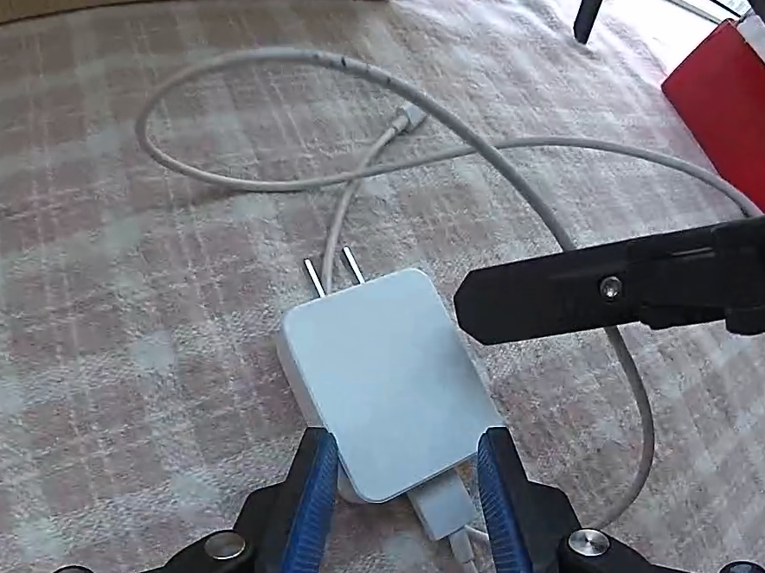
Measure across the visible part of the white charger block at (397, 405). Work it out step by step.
Real span ≈ 5.5 cm
Edges: (340, 291), (434, 479)
Span in the image = √((434 - 340)² + (479 - 291)²) = 210 px
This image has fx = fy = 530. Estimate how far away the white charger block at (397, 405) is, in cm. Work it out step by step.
Distance from the camera = focal length × real span / span in the image = 530 × 5.5 / 210 = 13.9 cm
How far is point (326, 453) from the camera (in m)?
0.11
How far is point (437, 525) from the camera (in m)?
0.14
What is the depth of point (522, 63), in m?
0.29
